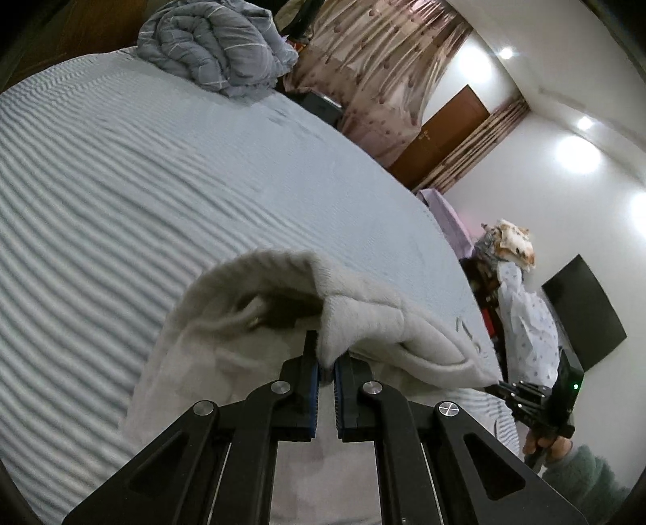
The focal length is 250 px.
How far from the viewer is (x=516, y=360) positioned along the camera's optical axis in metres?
1.329

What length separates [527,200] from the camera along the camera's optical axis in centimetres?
219.3

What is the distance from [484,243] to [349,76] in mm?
2536

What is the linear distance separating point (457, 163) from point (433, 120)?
29.79 inches

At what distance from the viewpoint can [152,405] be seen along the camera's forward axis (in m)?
0.122

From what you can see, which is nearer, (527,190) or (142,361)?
(142,361)

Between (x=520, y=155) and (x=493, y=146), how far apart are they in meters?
0.532

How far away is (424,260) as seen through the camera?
806 millimetres

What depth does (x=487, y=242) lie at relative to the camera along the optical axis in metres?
2.062

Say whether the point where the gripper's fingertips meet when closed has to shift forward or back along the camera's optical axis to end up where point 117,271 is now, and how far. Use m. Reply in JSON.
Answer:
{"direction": "forward", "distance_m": 0.045}

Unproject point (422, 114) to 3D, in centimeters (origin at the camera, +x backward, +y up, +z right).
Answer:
(-274.5, 221.2, 139.5)

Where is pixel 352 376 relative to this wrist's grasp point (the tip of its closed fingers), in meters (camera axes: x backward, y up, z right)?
(0.043, -0.005, 0.011)

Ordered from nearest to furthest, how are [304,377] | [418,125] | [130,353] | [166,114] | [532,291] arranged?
[304,377], [130,353], [166,114], [532,291], [418,125]

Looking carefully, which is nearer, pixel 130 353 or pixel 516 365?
pixel 130 353

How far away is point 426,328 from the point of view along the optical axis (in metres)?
0.138

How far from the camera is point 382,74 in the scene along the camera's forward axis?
2.334 meters

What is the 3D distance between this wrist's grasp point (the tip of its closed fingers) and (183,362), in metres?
0.102

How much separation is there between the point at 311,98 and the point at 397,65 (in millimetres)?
1232

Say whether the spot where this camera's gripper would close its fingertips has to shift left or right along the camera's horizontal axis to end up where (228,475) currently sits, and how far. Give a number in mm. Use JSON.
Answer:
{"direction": "left", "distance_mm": 22}

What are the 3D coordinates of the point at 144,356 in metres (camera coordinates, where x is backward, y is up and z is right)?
(-0.159, -0.070, -0.149)

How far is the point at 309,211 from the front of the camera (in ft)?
1.541

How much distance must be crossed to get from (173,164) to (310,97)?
9.686 ft

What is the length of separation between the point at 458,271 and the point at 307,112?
1.131 m

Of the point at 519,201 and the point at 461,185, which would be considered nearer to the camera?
the point at 519,201

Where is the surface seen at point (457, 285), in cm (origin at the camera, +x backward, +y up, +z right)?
(-94.3, -5.5, 56.9)

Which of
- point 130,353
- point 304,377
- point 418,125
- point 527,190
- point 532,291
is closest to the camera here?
point 304,377

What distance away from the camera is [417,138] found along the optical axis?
306.9cm
